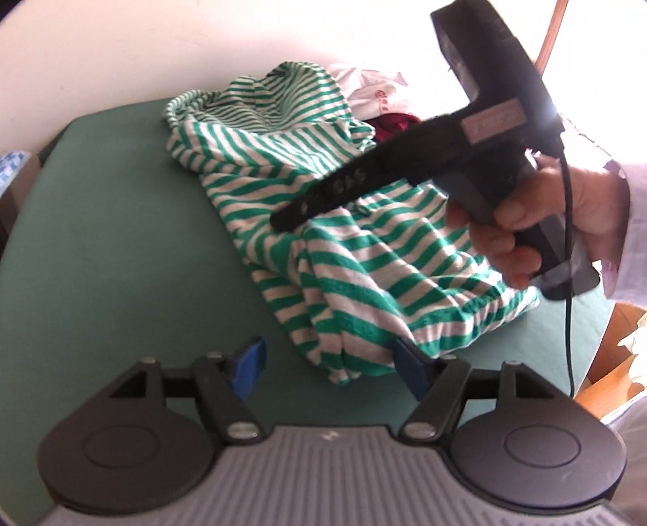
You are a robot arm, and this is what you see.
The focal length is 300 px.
> Compute the depth of the point at x=495, y=68 in camera coordinates. Round it. Answer in a sentence.
The point at x=495, y=68 is at a depth of 10 cm.
> How far is the point at x=250, y=34 beyond the point at x=313, y=354 as seen from the camera? Round it. Answer in a sentence.
Along the viewing axis, the point at x=250, y=34 lies beyond the point at x=313, y=354 by 33 cm.
> State how much farther from the camera the point at x=259, y=66 is than the point at x=273, y=408. Round it. Answer in a sentence.
The depth gap between the point at x=273, y=408 and the farther point at x=259, y=66 is 42 cm.
